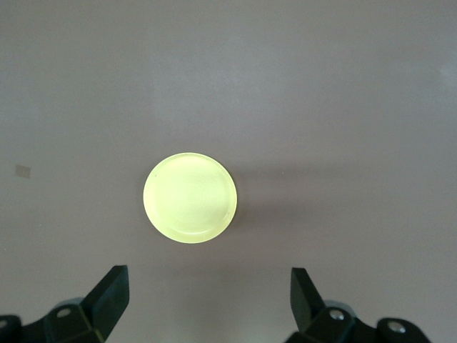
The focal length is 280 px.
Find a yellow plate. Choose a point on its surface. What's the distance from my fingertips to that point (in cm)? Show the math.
Where the fingertips would meet: at (212, 273), depth ~ 16.4 cm
Yellow plate: at (189, 198), depth ~ 56.1 cm
Ahead = object depth - fingertip depth = 56.1 - 16.4 = 39.7 cm
Right of the fingertips ~ -7.2 cm
Down from the fingertips ~ -0.8 cm
Straight-line distance = sqrt(ahead**2 + right**2 + down**2) = sqrt(39.7**2 + (-7.2)**2 + (-0.8)**2) = 40.4 cm
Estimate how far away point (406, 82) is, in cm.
52.1
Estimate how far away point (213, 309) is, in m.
0.607
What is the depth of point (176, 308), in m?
0.608
